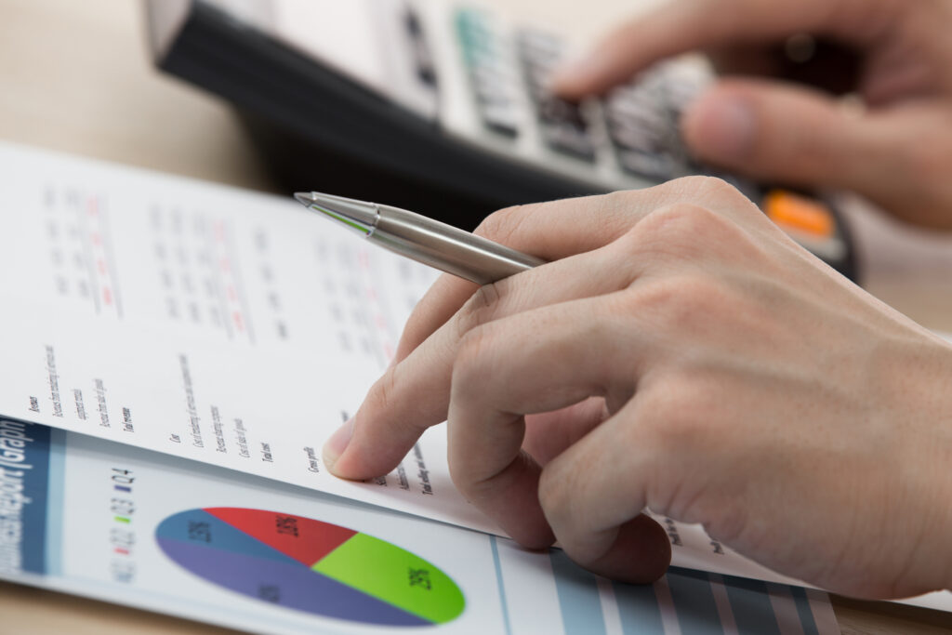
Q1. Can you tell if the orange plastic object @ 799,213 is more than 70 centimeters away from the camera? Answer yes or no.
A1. no

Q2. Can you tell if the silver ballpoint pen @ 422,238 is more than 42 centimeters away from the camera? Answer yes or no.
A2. no

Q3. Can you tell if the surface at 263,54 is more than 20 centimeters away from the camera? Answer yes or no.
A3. yes

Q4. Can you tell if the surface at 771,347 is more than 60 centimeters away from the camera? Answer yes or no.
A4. no

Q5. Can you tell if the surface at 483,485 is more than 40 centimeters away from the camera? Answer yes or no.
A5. no

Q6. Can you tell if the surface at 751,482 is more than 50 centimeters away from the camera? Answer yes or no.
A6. no

